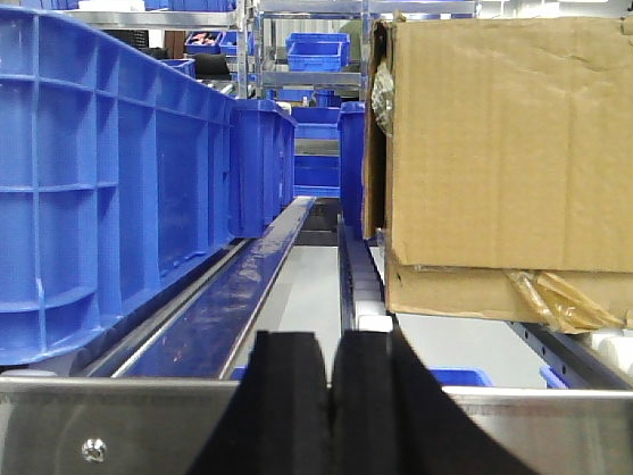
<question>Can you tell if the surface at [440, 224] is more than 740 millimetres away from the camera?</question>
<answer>no</answer>
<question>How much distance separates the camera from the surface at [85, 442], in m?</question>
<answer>I'd say 0.191 metres.</answer>
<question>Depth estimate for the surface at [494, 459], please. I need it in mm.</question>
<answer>74 millimetres.</answer>
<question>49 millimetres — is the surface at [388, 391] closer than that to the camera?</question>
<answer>no</answer>
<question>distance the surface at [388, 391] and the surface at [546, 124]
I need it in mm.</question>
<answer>I'd say 297 millimetres.</answer>
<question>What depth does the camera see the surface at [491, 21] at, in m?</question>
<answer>Somewhere near 0.334 metres.</answer>
